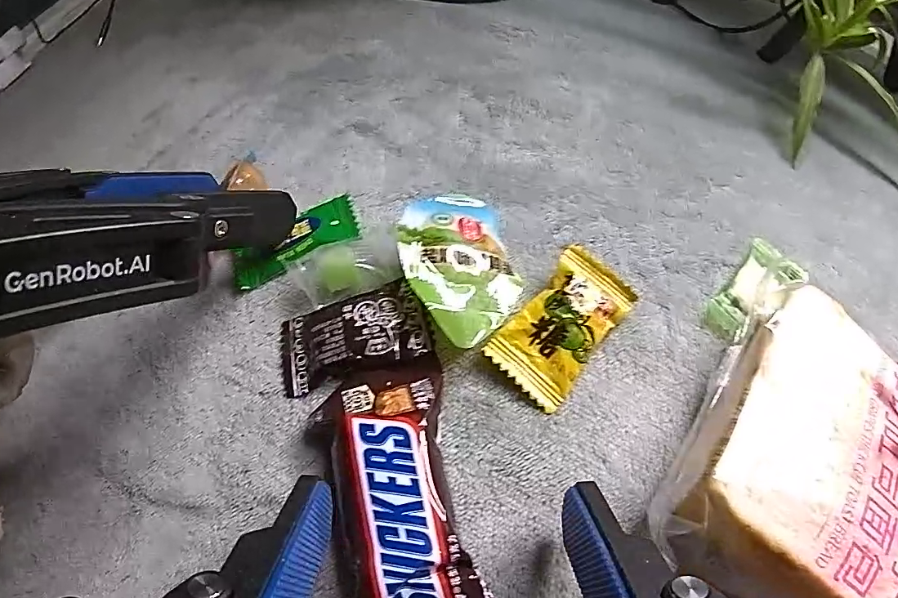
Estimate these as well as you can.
[request] If you widened the canvas to add room next to the yellow candy packet @ <562, 328> on the side away from the dark brown packet @ <358, 336>, which edge would you extend, left or right?
a) right b) left
[reply] a)
[request] Excluding the object nearer the left edge of the view, which one remains, the yellow candy packet @ <562, 328> or the dark brown packet @ <358, 336>?
a) the dark brown packet b) the yellow candy packet
[reply] b)
